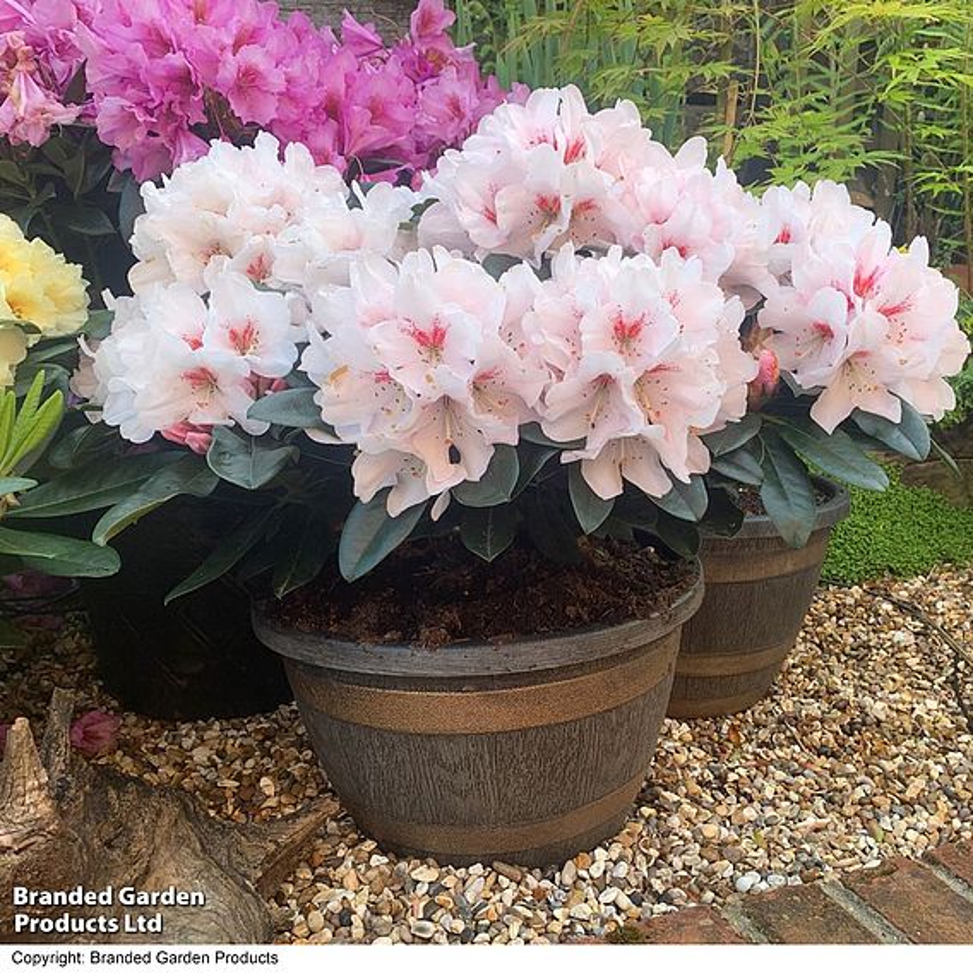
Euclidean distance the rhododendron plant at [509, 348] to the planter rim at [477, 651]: 0.28 meters.
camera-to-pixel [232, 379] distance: 1.35 meters.
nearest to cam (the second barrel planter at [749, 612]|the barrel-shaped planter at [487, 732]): The barrel-shaped planter.
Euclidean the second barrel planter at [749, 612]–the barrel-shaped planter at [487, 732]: 0.50 meters.
